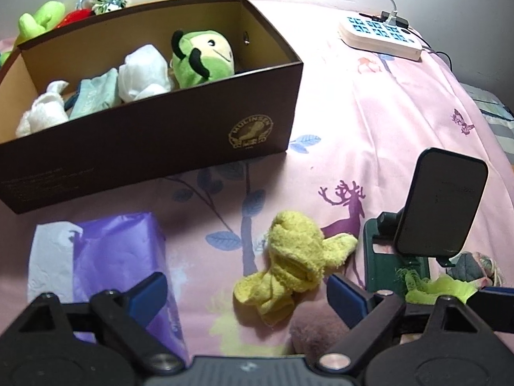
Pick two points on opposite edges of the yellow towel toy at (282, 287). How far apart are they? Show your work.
Physical span ≈ 8.4 cm
Edges: (263, 320), (318, 227)
Apparent span = √((318 − 263)² + (320 − 227)²) = 108 px
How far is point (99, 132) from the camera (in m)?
0.195
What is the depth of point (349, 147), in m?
0.318
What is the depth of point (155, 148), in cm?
23.7
